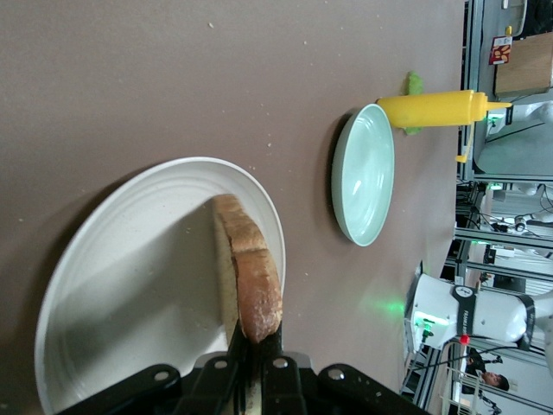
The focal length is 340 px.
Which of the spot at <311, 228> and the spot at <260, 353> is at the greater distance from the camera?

the spot at <311, 228>

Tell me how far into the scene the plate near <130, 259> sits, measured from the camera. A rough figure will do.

21 cm

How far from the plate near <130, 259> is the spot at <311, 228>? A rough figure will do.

24 cm

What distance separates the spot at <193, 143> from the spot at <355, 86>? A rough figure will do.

31 cm

